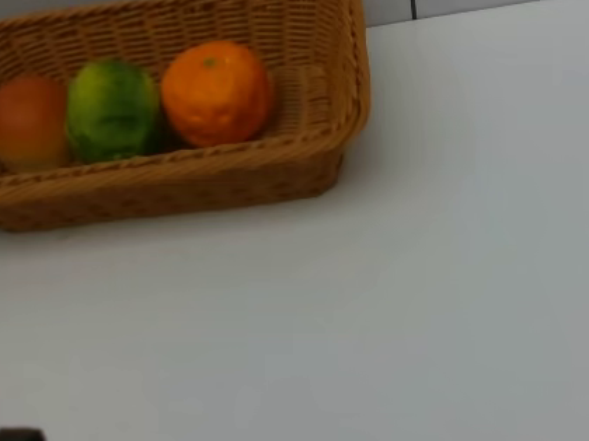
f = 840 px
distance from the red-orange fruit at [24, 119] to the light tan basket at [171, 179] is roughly 12.2cm
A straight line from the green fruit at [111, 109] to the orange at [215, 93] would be 6.5cm long.
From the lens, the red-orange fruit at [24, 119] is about 55.3cm away.
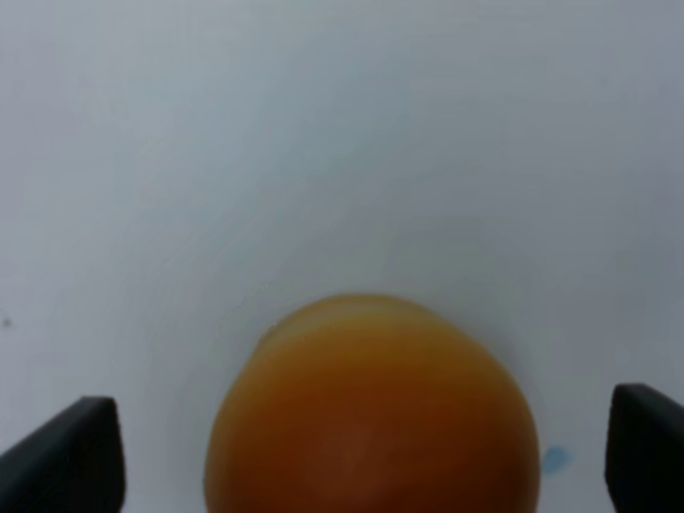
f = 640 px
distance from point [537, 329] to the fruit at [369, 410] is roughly 6.2cm
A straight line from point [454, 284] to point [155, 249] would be 7.1cm long.
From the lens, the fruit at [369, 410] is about 11.7cm away.
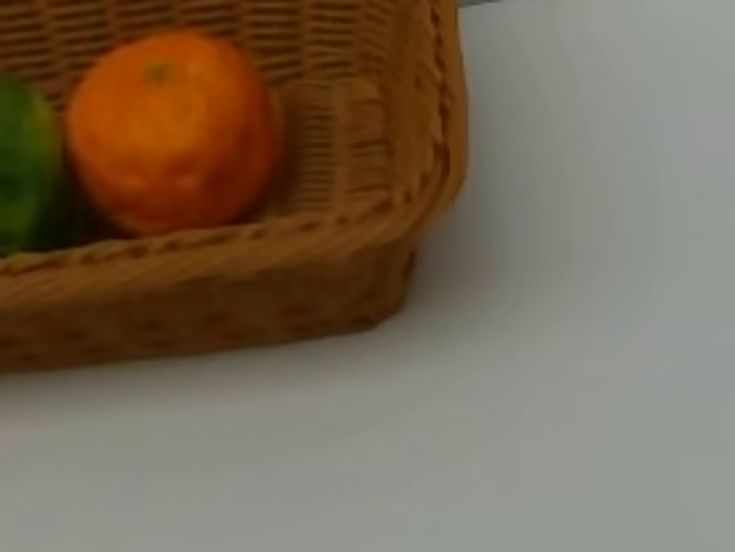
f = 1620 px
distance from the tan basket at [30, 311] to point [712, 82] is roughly 27.2cm
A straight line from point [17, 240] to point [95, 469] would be 7.9cm long.
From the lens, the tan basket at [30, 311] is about 51.2cm away.
